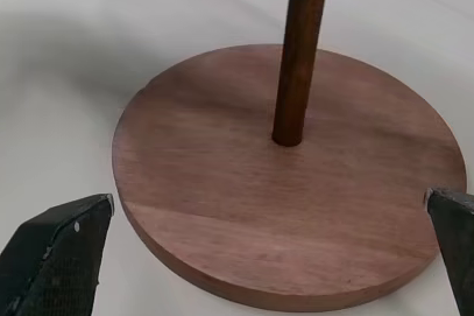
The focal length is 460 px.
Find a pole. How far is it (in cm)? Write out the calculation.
Position in the image: (308, 1)
Edge pixels: (286, 21), (320, 26)
Size in the image = √((320 - 286)² + (26 - 21)²) = 34 px
Actual size ≈ 1.1 cm
Depth = focal length × actual size / size in the image = 460 × 1.1 / 34 = 14.9 cm
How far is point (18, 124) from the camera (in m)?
0.21
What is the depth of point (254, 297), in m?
0.14
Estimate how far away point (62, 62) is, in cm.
24.4
